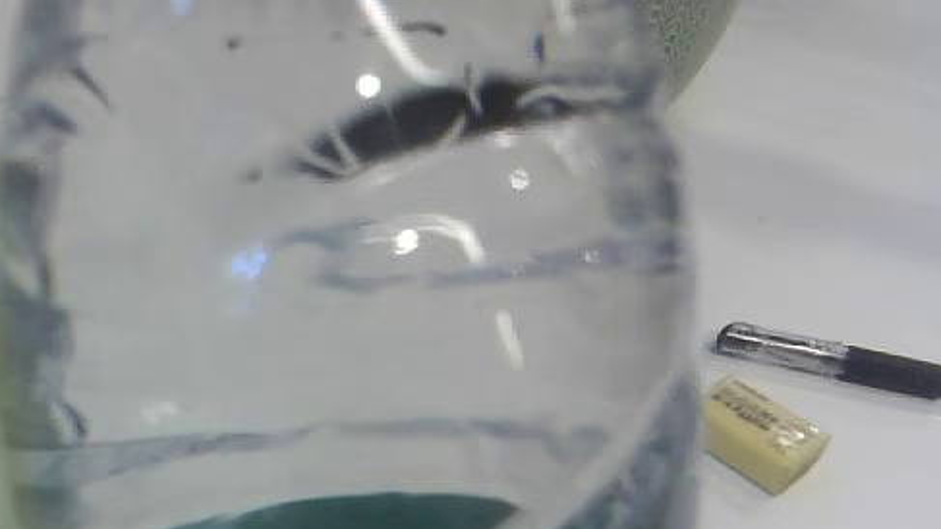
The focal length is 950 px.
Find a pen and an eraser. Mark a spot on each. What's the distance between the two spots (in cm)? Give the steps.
Pen: pixel (816, 356), depth ≈ 30.5 cm
Eraser: pixel (756, 437), depth ≈ 26.0 cm
Offset across the image ≈ 4.5 cm
Depth offset = 30.5 - 26.0 = 4.5 cm
Straight-line distance = sqrt(offset across the image^2 + depth offset^2) = sqrt(4.5^2 + 4.5^2) = 6.4 cm
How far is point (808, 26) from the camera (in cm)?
54.7
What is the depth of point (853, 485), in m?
0.265
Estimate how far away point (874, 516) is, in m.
0.257
